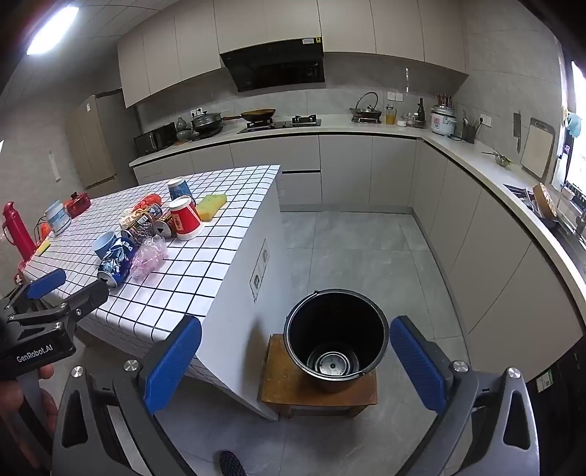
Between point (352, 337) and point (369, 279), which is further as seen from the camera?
point (369, 279)

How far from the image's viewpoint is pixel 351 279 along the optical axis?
1.451 meters

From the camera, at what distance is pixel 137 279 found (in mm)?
372

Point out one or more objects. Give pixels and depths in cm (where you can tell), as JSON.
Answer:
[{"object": "red thermos", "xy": [17, 231]}, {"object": "red pot", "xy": [77, 205]}, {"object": "bucket", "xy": [337, 319], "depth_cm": 61.6}]

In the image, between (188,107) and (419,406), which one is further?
(188,107)

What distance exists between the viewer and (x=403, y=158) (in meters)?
1.616

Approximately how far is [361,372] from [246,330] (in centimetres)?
28.4

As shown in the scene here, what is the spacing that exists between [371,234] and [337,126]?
947mm

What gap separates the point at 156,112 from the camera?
6.470 ft

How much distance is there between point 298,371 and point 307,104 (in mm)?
2246

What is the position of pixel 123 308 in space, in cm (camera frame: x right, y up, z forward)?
(-31.6, -10.2, 31.6)

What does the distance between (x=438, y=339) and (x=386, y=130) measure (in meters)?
1.555

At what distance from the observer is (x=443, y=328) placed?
1070 mm

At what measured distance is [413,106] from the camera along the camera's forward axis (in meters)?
1.696

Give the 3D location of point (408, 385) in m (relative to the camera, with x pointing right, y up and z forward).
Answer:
(0.564, -0.662, 0.877)

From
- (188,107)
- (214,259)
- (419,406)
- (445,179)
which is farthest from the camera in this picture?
(188,107)

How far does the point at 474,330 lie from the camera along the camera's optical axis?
86.1 centimetres

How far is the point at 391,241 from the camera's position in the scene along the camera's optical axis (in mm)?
1702
